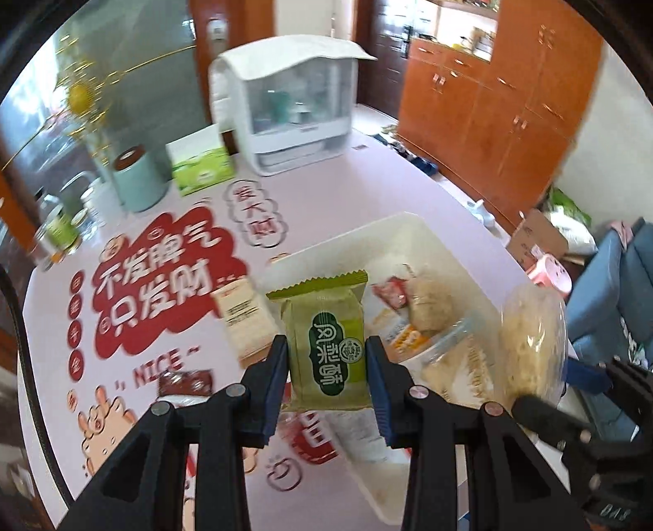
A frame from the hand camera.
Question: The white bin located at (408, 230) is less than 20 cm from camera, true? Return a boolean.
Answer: False

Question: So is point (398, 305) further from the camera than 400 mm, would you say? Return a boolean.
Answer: False

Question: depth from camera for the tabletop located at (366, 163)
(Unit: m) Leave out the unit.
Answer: 0.582

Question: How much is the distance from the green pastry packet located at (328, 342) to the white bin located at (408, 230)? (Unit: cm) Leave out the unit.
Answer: 29.7

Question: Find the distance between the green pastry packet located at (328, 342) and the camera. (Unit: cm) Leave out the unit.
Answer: 11.0

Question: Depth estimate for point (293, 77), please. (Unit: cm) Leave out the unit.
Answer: 39.5

